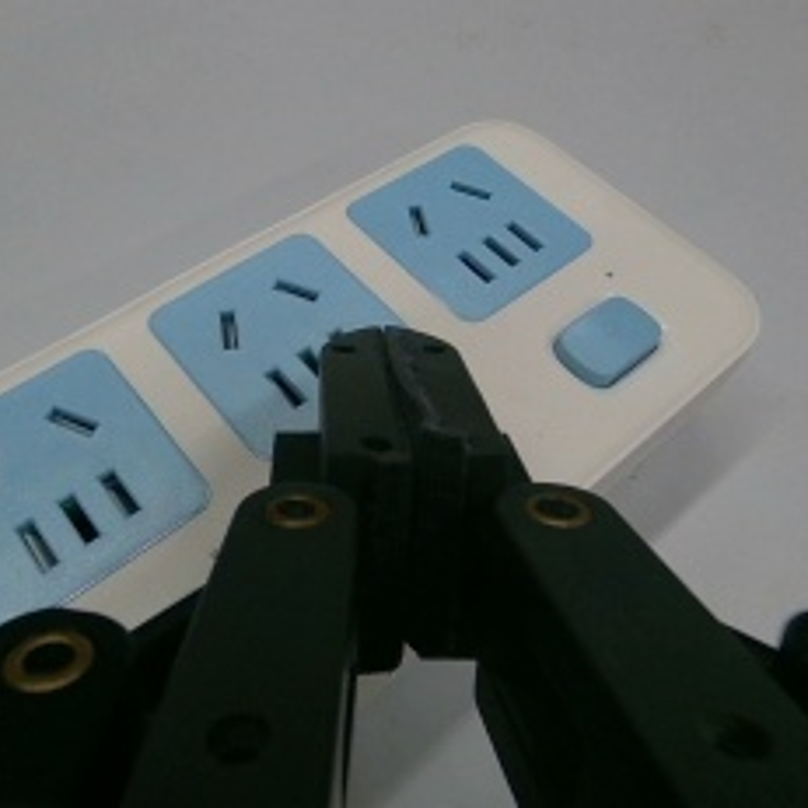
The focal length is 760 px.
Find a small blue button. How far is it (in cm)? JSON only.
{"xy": [610, 341], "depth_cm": 12.4}
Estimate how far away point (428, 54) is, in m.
0.216
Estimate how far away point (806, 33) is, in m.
0.232
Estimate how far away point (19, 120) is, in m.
0.191
